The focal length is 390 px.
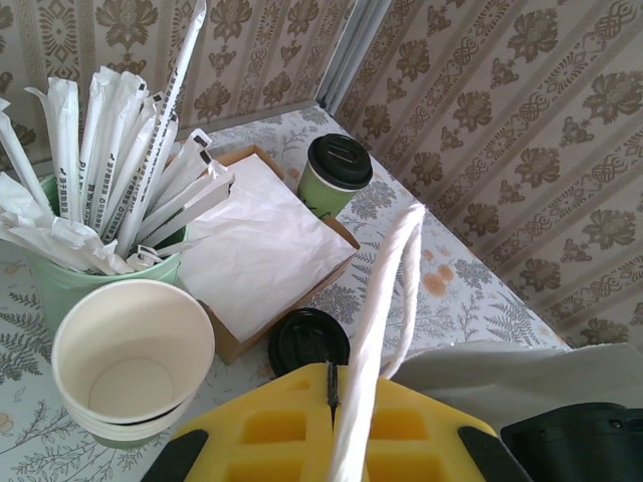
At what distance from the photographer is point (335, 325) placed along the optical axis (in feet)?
1.48

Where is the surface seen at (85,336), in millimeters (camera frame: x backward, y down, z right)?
(-252, 62, -155)

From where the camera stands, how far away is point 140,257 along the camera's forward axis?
0.22 meters

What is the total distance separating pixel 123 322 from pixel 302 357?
196 millimetres

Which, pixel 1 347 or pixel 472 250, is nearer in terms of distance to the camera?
pixel 1 347

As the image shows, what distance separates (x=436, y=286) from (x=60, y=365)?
0.50 meters

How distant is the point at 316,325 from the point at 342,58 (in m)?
0.55

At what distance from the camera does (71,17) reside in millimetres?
384

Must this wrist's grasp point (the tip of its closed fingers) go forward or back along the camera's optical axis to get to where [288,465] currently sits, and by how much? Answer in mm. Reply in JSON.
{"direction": "back", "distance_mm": 36}

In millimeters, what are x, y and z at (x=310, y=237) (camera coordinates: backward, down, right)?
(-494, -5, -18)

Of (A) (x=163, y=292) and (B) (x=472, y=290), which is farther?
(B) (x=472, y=290)

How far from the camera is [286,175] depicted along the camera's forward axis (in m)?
0.61

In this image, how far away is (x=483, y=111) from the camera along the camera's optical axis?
0.65m

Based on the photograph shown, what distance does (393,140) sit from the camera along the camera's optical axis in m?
0.78

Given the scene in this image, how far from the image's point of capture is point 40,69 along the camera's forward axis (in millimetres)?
399

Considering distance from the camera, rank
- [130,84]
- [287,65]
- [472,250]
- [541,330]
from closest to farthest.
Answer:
[130,84] → [541,330] → [287,65] → [472,250]

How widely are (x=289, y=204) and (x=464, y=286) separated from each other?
31.5 centimetres

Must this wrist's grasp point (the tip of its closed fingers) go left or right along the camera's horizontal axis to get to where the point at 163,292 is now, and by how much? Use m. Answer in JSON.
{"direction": "left", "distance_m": 0.111}

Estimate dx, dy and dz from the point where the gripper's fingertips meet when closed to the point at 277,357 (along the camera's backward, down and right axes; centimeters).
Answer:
(-30.4, 8.4, -5.0)

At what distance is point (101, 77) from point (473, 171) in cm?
60.2

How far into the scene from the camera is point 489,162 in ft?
2.20

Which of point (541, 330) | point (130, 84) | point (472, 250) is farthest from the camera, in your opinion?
point (472, 250)

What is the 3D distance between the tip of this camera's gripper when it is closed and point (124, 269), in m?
0.20

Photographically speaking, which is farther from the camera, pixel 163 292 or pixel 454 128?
pixel 454 128

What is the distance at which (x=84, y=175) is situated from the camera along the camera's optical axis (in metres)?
0.29

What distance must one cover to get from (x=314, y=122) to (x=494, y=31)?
0.33m

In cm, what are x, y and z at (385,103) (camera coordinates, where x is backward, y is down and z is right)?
(-76.1, -26.8, 11.8)
